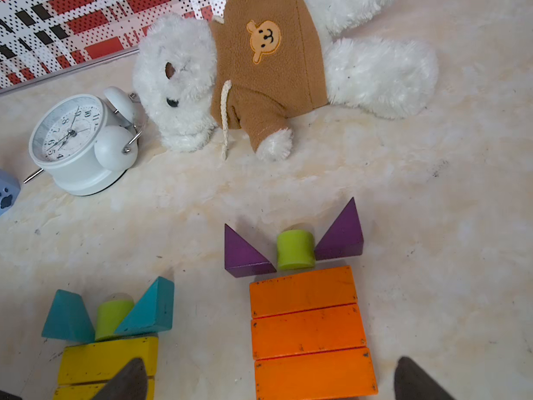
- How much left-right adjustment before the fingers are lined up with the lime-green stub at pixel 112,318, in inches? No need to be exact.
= left: 6
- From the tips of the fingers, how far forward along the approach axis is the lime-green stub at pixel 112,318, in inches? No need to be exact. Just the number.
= 6
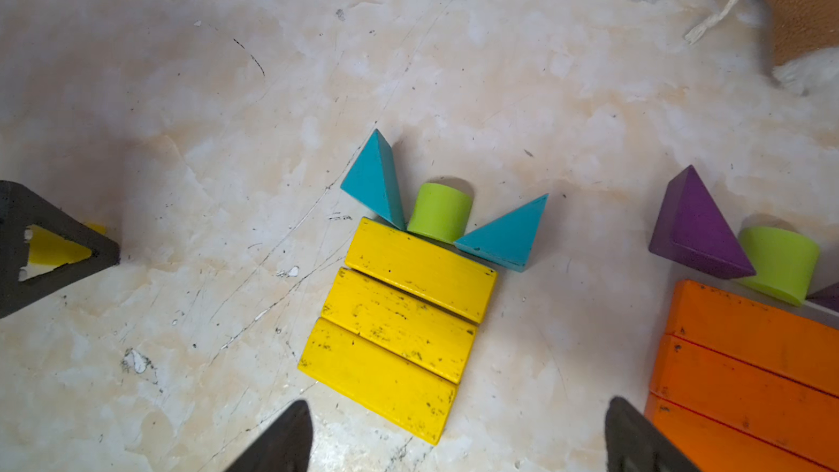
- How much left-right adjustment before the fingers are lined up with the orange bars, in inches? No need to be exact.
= right: 6
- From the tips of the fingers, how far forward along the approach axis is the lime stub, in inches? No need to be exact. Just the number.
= 5
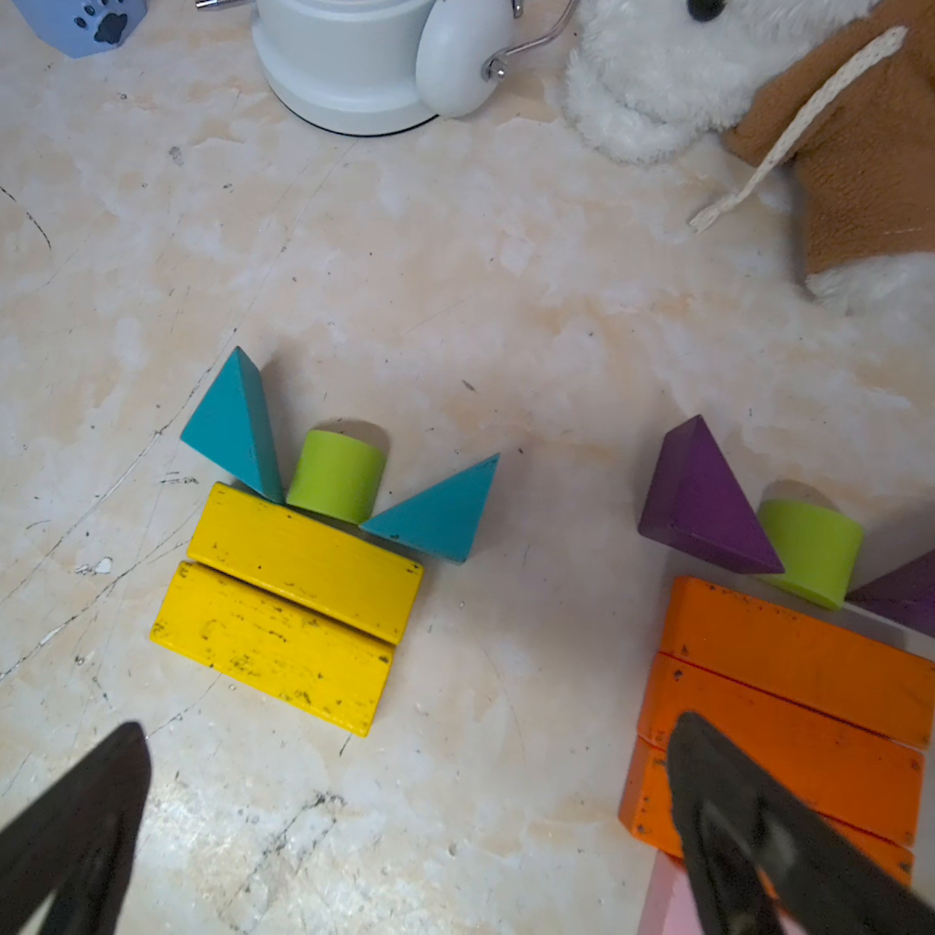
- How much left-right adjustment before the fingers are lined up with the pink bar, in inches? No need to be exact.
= right: 4
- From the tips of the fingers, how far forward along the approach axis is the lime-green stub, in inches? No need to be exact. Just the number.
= 5
